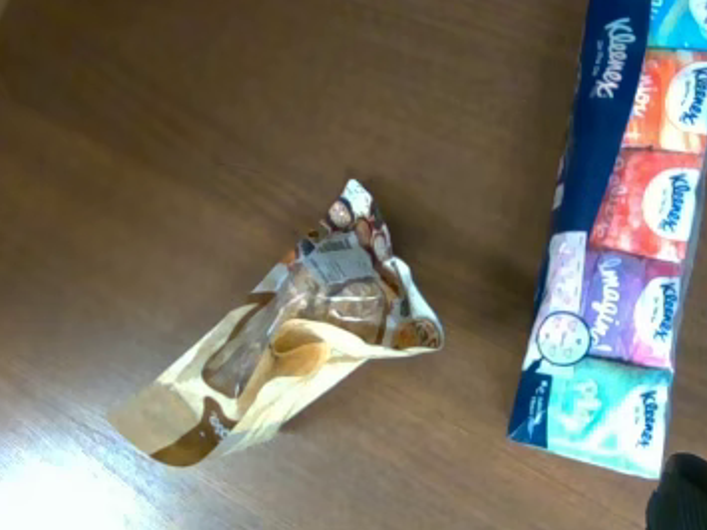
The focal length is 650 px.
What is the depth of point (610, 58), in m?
0.334
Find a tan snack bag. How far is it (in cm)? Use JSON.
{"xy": [337, 313], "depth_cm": 37.4}
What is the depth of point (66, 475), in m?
0.478
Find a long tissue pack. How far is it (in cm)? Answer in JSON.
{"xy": [666, 6], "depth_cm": 33.0}
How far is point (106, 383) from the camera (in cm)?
47.6
